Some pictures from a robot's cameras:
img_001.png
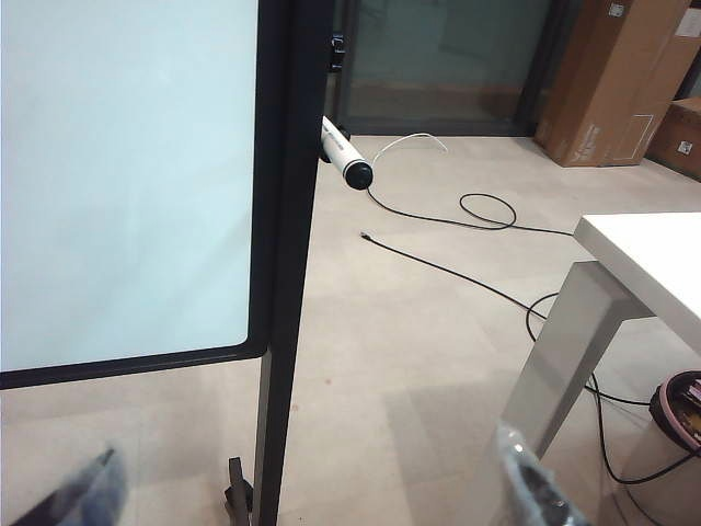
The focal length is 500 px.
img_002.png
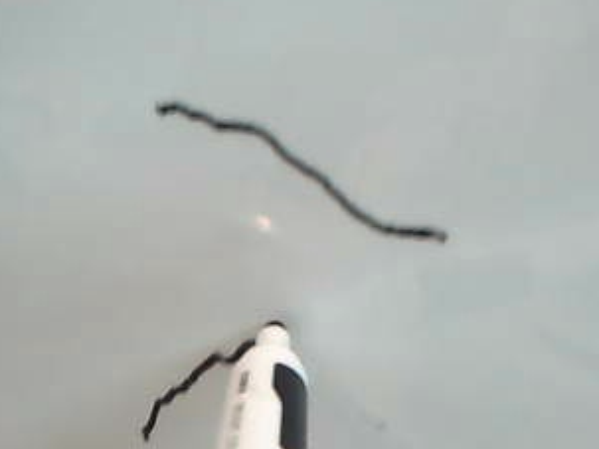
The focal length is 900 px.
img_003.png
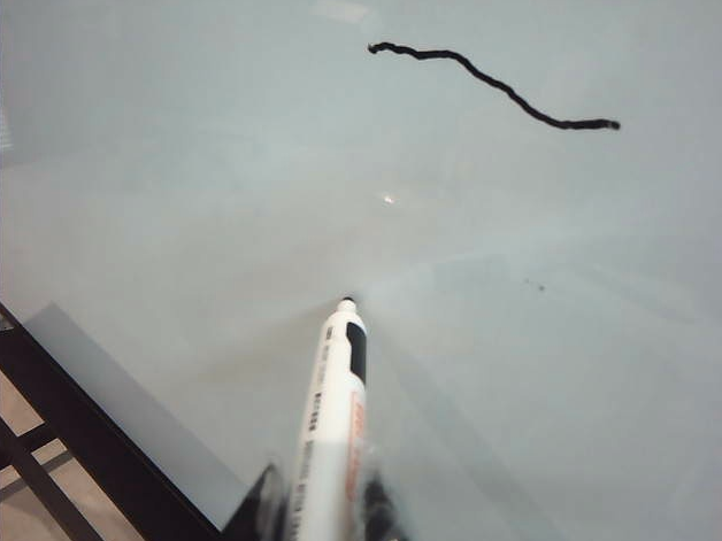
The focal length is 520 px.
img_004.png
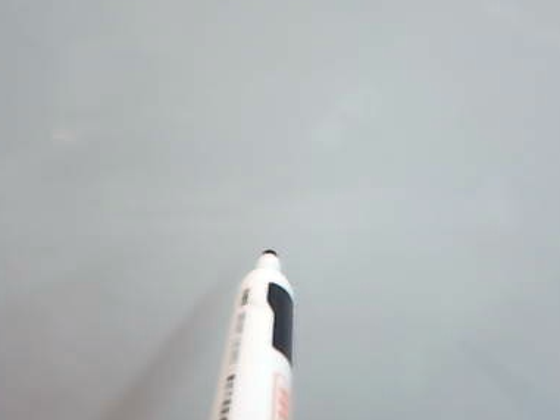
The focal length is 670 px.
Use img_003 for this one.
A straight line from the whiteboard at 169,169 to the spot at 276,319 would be 8.3 centimetres long.
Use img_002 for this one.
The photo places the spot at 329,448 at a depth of 19.5 centimetres.
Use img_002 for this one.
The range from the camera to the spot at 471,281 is 16.3 centimetres.
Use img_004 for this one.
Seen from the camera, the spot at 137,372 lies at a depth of 27.8 centimetres.
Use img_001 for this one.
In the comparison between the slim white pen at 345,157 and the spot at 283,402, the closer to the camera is the slim white pen at 345,157.
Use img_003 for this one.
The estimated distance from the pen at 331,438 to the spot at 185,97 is 15.8 centimetres.
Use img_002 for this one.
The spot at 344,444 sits 19.2 centimetres from the camera.
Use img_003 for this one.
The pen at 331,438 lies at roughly 10.8 centimetres from the camera.
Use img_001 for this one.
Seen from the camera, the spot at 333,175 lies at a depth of 212.6 centimetres.
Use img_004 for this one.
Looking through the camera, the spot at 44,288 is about 28.1 centimetres away.
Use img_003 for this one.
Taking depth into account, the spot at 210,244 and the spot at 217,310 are 3.7 centimetres apart.
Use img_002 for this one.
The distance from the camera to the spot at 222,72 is 18.2 centimetres.
